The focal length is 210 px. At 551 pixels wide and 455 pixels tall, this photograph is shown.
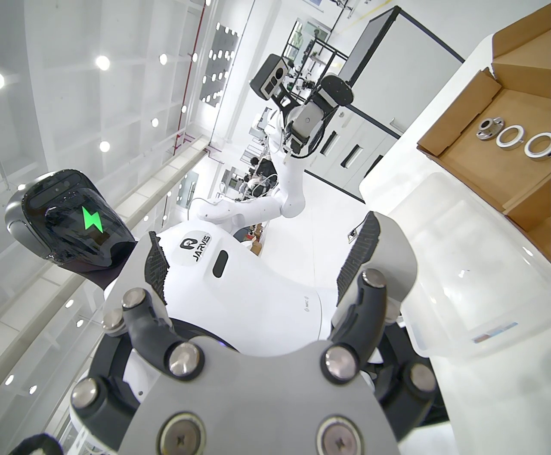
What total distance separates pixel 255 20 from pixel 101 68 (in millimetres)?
3260

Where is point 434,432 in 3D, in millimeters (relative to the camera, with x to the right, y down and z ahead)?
(280, 347, 294)

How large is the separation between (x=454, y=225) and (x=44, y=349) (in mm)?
5644

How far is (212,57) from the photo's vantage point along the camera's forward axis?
505.4 cm

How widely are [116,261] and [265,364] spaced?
524 millimetres

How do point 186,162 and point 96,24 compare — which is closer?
point 96,24

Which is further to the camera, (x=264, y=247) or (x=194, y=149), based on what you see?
(x=194, y=149)

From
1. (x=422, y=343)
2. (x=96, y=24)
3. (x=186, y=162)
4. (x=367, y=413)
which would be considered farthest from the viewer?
(x=186, y=162)

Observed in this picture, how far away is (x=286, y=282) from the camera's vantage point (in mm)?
514

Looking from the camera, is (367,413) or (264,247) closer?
(367,413)

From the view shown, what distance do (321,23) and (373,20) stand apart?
4.596m

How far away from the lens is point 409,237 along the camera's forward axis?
517 mm

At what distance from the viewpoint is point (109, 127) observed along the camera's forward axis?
3901 mm

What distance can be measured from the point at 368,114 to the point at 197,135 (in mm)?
6349

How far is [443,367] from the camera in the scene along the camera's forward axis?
12.82 inches

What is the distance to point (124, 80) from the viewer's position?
12.389 ft

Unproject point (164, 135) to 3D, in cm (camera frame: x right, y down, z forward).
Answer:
(-263.2, -222.9, 536.7)

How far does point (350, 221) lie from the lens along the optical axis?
286.3cm

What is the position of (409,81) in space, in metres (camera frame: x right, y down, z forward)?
(0.590, -0.567, 0.783)

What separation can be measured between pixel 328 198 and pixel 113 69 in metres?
4.486

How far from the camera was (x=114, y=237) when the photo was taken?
0.448 metres

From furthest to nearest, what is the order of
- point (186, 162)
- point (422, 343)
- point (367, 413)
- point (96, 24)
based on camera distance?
point (186, 162)
point (96, 24)
point (422, 343)
point (367, 413)

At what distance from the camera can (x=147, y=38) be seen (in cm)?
379.6
